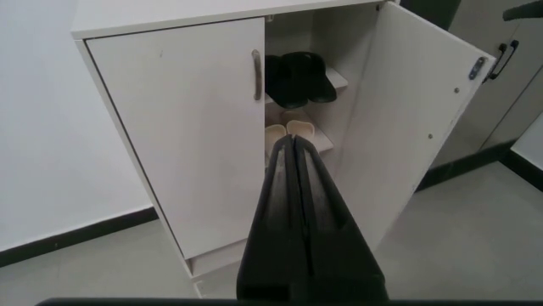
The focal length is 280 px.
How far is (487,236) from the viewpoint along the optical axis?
39.96 inches

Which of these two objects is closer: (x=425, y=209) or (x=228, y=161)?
(x=228, y=161)

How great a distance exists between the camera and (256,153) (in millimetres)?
595

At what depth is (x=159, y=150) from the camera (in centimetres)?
48.2

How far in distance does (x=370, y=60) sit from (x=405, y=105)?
12.1cm

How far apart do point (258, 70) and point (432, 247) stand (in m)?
0.912

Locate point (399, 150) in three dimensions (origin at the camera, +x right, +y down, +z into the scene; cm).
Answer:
(29.2, -0.9, 63.1)

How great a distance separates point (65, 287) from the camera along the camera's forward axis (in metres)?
0.852

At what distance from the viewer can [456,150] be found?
39.18 inches

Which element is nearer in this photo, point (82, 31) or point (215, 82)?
point (82, 31)

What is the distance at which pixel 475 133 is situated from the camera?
980 mm

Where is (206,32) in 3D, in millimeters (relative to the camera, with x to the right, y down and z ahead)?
(-88, -169, 387)

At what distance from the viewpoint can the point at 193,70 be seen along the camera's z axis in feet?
1.362

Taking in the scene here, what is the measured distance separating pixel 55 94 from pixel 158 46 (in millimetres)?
426

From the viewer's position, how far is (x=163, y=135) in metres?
0.466

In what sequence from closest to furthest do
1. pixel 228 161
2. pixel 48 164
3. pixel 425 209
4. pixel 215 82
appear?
pixel 215 82
pixel 228 161
pixel 48 164
pixel 425 209

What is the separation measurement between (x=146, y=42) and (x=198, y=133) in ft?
0.574
